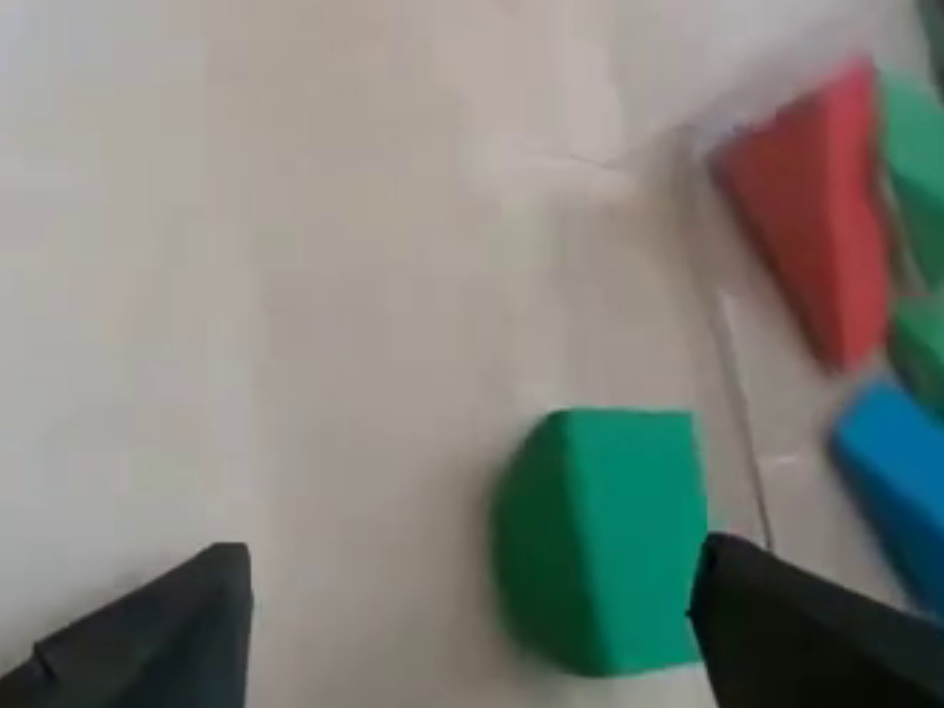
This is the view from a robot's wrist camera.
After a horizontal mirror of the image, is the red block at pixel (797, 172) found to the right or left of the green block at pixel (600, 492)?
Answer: left
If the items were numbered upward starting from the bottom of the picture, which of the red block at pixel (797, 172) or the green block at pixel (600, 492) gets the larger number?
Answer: the red block
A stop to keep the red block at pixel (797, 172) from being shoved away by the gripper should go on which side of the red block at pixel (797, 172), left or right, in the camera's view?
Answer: right
